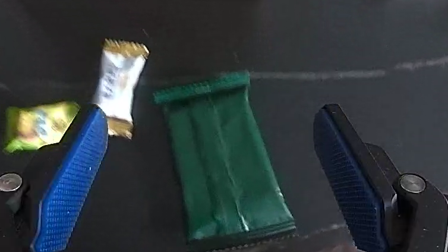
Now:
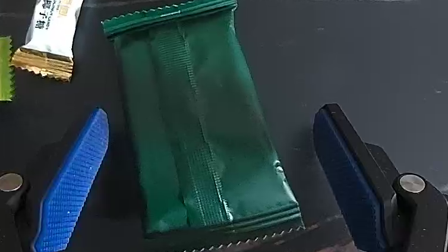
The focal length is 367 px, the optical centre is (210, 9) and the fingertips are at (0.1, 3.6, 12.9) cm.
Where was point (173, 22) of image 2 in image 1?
[205, 95]
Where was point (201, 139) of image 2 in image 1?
[226, 174]
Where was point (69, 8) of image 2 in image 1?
[127, 84]
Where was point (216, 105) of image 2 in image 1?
[236, 152]
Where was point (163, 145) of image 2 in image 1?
[200, 179]
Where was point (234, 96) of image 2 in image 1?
[248, 146]
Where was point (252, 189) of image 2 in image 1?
[262, 208]
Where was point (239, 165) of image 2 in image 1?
[252, 192]
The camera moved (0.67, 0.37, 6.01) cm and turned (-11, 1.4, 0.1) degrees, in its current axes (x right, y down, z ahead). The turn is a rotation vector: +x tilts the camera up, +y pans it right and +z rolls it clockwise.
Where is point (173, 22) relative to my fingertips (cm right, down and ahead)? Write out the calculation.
Match in image 1: (205, 95)
Lens distortion: small
Without the rotation = (205, 95) rotated by (11, -1.4, -0.1) degrees = (196, 23)
Disparity in x = 196 - 173 = 23 px
Pixels from centre = 196 - 210 = -14 px
Depth = (focal length · move right - pixels from centre · move ahead) / disparity = (367 · 0.67 - (-14) · 6.01) / 23 = (245.89 - (-84.14)) / 23 = 330.03 / 23 = 14.3 cm
Right of the camera = (x - centre x) · depth / focal length = (173 - 210) · 14.3 / 367 = -1.4 cm
Down from the camera = (y - centre y) · depth / focal length = (22 - 9) · 14.3 / 367 = 0.5 cm
From the fingertips = (right, down, depth) - fingertips = (-1.4, 0.5, 14.3) - (0.1, 3.6, 12.9) = (-1.5, -3.1, 1.4) cm
Would the fingertips close on that exact spot? no
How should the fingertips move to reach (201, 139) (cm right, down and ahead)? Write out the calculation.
Match in image 1: (226, 174)
Lens distortion: too large to triangulate
Depth by eye ≈ 11.7 cm
Right of the camera ≈ -0.3 cm
Down from the camera ≈ 4.3 cm
From the fingertips = (right, down, depth) - fingertips = (-0.3, 4.3, 11.7) - (0.1, 3.6, 12.9) = (-0.4, 0.7, -1.2) cm
Would the fingertips close on that exact spot? yes
